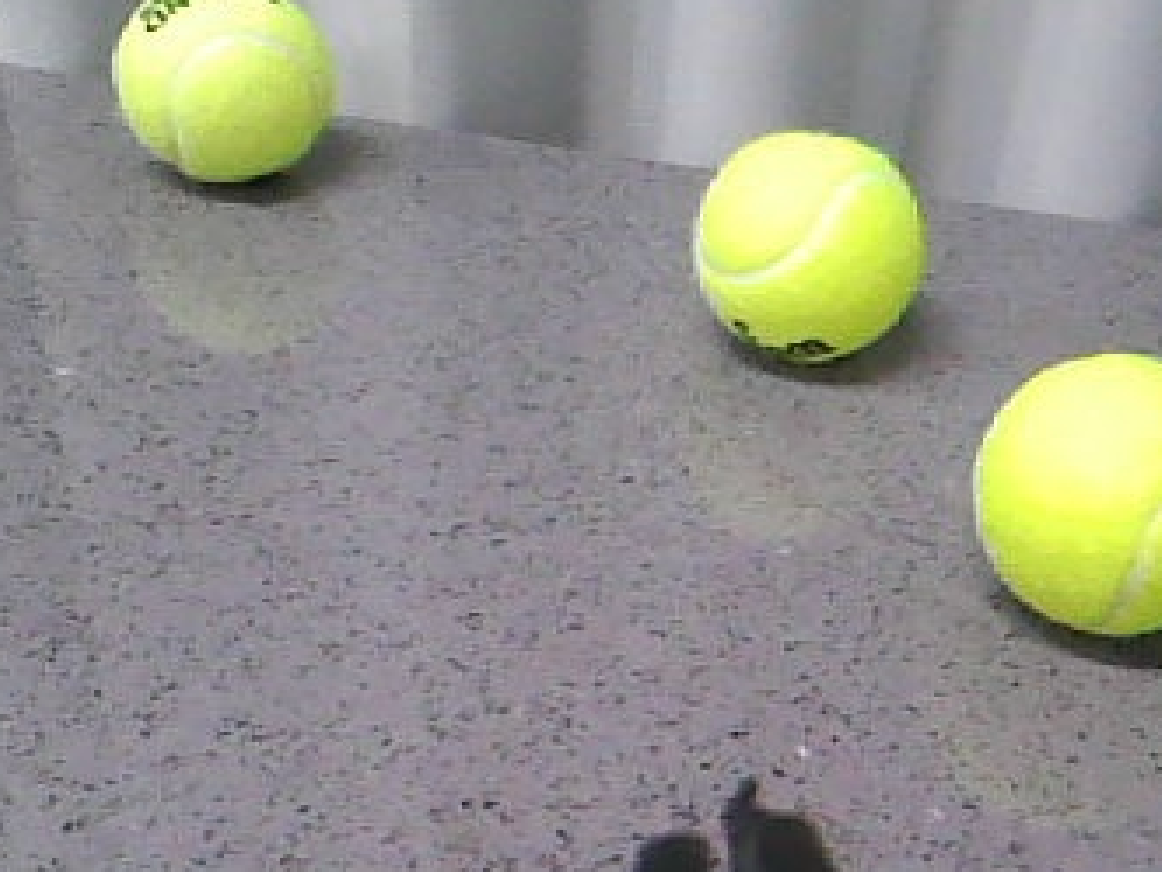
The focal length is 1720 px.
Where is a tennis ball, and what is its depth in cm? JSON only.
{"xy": [1118, 471], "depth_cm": 38.4}
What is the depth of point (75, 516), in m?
0.420
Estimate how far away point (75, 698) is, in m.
0.367
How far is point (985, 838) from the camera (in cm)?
35.7
